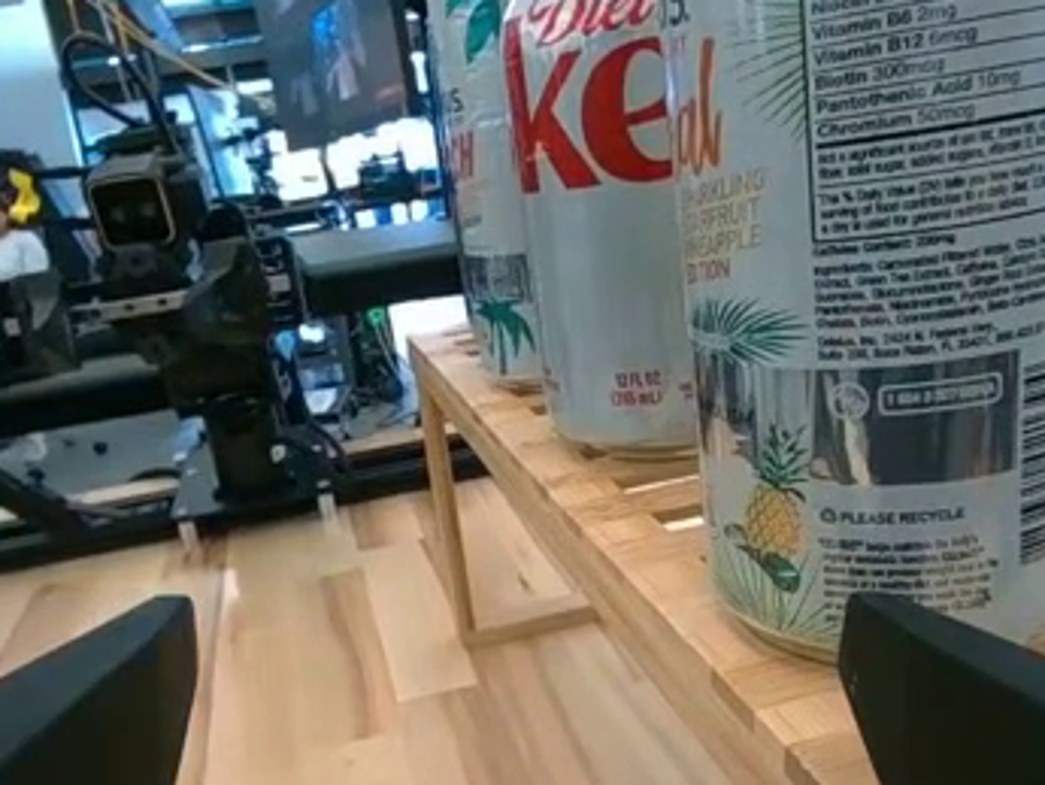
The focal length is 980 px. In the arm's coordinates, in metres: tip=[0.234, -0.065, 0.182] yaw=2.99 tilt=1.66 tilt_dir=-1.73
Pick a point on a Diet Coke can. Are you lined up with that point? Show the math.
Diet Coke can: pixel (613, 186)
Spot straight below the gripper: below the picture
Error right in the picture ≈ 0.035 m
Error up in the picture ≈ 0.134 m
Picture right, in the arm's axes = (cos(yaw), sin(yaw)) = (cos(2.99), sin(2.99)) = (-0.989, 0.151)
Picture up, in the arm's axes = (-sin(yaw), cos(yaw)) = (-0.151, -0.989)
Move = error right × picture right + error up × picture up = 0.035 × (-0.989, 0.151) + 0.134 × (-0.151, -0.989) = (-0.055, -0.127) m
New position = tip + move = (0.234, -0.065) + (-0.055, -0.127) = (0.179, -0.192) m
Distance to move = √((-0.055)² + (-0.127)²) = 0.138 m
Lined up (within 0.02 m)? 0.138 ≥ 0.02, so no
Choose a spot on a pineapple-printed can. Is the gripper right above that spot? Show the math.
Pineapple-printed can: pixel (885, 274)
Spot straight below the gripper: below the picture
Error right in the picture ≈ 0.052 m
Error up in the picture ≈ 0.027 m
Picture right, in the arm's axes = (cos(yaw), sin(yaw)) = (cos(2.99), sin(2.99)) = (-0.989, 0.151)
Picture up, in the arm's axes = (-sin(yaw), cos(yaw)) = (-0.151, -0.989)
Move = error right × picture right + error up × picture up = 0.052 × (-0.989, 0.151) + 0.027 × (-0.151, -0.989) = (-0.056, -0.019) m
New position = tip + move = (0.234, -0.065) + (-0.056, -0.019) = (0.178, -0.084) m
Distance to move = √((-0.056)² + (-0.019)²) = 0.059 m
Lined up (within 0.02 m)? 0.059 ≥ 0.02, so no
